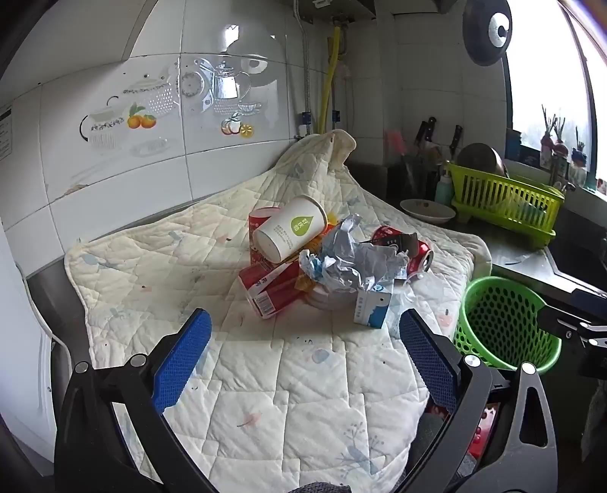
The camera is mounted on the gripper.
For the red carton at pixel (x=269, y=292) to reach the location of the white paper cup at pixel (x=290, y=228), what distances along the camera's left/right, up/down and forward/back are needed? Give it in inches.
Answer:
1.0 inches to the right / 3.2 inches up / 0.0 inches forward
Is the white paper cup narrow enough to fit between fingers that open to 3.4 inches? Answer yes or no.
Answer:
Yes
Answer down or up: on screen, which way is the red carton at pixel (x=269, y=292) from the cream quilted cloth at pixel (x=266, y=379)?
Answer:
Up
